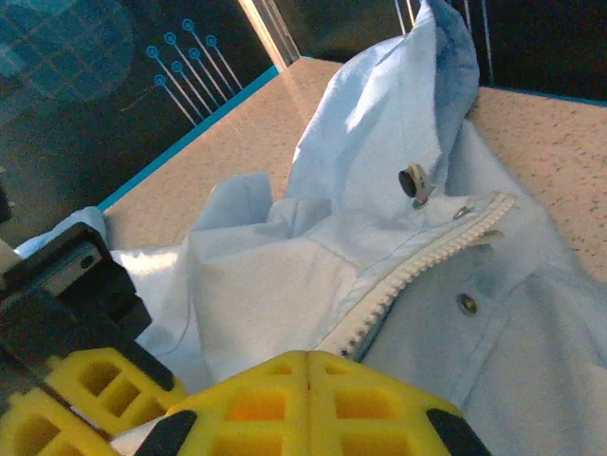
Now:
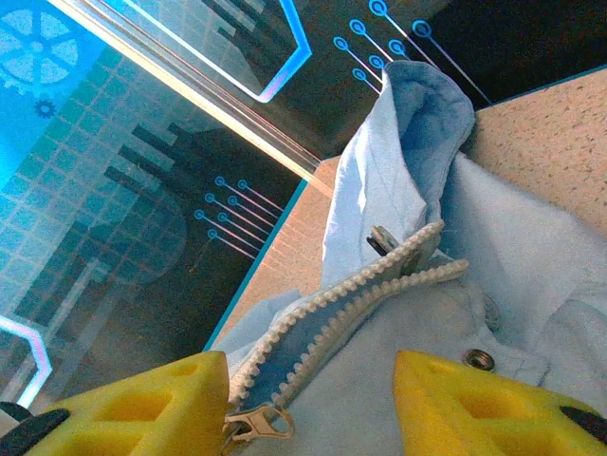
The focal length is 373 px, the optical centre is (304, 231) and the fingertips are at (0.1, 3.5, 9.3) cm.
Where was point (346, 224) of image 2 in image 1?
[327, 137]
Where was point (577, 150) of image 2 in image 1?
[548, 164]
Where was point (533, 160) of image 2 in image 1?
[510, 155]
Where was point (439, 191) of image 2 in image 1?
[448, 149]
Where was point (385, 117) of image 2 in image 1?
[424, 51]
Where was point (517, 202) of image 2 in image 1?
[506, 186]
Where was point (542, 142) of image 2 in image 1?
[523, 143]
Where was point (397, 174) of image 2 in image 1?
[420, 117]
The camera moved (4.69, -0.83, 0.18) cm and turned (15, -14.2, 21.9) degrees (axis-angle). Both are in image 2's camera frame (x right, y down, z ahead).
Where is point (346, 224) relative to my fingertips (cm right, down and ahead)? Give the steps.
Same point in image 1: (327, 137)
Lens distortion: small
Corrected for the turn = (327, 137) rotated by (-15, 14.2, -21.9) degrees = (400, 214)
Shift in x = 400 − 346 = 54 px
Pixels from centre = 400 − 304 = 96 px
Depth = (focal length × move right − pixels from centre × move ahead) / shift = (373 × 4.69 − 96 × 0.18) / 54 = (1749.37 − 17.28) / 54 = 1732.09 / 54 = 32.1 cm
Right of the camera = (x − centre x) × depth / focal length = (346 − 304) × 32.1 / 373 = 3.6 cm
Down from the camera = (y − centre y) × depth / focal length = (224 − 231) × 32.1 / 373 = -0.6 cm
From the fingertips = (right, down, depth) − fingertips = (3.6, -0.6, 32.1) − (0.1, 3.5, 9.3) = (3.5, -4.1, 22.8) cm
Would closing now pinch that exact spot? no
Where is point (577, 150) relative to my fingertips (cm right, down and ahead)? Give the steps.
Same point in image 1: (548, 164)
Lens distortion: small
Corrected for the turn = (548, 164) rotated by (-15, 14.2, -21.9) degrees = (654, 138)
Shift in x = 654 − 577 = 77 px
Pixels from centre = 654 − 304 = 350 px
Depth = (focal length × move right − pixels from centre × move ahead) / shift = (373 × 4.69 − 350 × 0.18) / 77 = (1749.37 − 63) / 77 = 1686.37 / 77 = 21.9 cm
Right of the camera ≈ 16.2 cm
Down from the camera ≈ -4.8 cm
From the fingertips = (right, down, depth) − fingertips = (16.2, -4.8, 21.9) − (0.1, 3.5, 9.3) = (16.1, -8.3, 12.6) cm
Would closing now pinch that exact spot? no
